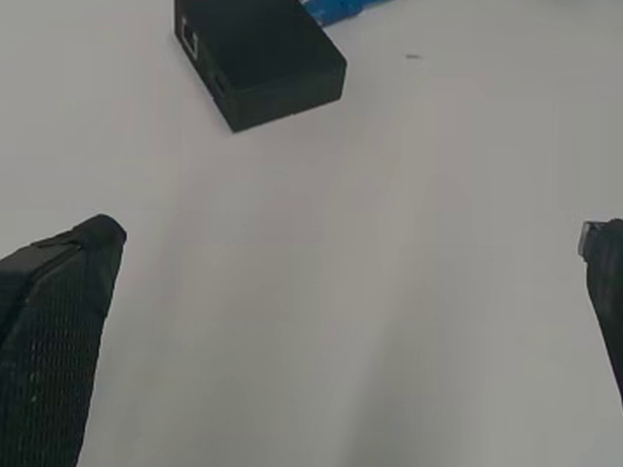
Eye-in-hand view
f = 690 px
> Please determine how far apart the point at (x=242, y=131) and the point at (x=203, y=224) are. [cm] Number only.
4.0
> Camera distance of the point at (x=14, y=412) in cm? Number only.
6.8
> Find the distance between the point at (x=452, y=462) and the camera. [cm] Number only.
17.1
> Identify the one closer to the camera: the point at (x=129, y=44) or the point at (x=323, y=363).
point at (x=323, y=363)
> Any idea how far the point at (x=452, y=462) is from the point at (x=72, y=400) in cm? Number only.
11.5
